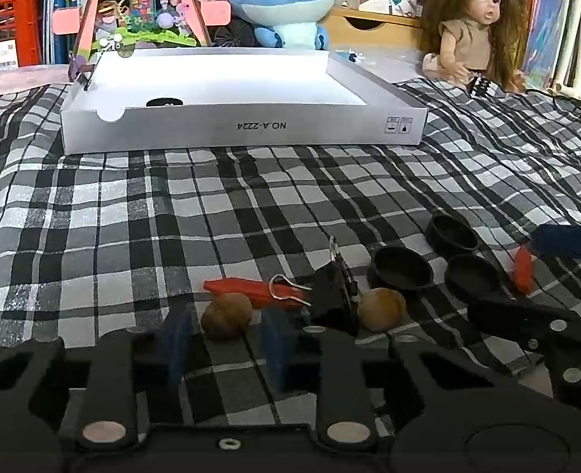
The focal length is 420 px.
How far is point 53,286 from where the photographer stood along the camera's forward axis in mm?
169

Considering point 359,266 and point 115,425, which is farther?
point 359,266

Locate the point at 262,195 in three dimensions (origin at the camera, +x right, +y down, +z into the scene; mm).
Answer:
(-17, -25, 253)

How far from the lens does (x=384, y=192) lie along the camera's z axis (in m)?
0.276

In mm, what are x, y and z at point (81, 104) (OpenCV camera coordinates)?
(-181, -115, 318)

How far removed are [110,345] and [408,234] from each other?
0.193 m

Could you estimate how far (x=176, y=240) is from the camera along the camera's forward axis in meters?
0.209

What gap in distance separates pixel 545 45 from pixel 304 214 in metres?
0.802

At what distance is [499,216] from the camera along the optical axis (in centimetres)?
28.1

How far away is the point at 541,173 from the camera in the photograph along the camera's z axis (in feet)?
1.159

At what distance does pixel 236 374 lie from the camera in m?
0.153

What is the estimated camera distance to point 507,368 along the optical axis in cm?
16.8

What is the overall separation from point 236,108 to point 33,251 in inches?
6.73

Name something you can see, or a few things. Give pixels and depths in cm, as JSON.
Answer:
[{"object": "black binder clip", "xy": [335, 299], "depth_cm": 17.7}, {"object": "white tray", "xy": [243, 132], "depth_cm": 29.9}, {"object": "walnut", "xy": [225, 314], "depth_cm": 16.6}]

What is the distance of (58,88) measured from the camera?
14.59 inches

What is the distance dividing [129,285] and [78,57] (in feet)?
1.210

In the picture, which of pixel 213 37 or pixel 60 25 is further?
pixel 213 37

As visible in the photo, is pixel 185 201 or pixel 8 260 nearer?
pixel 8 260
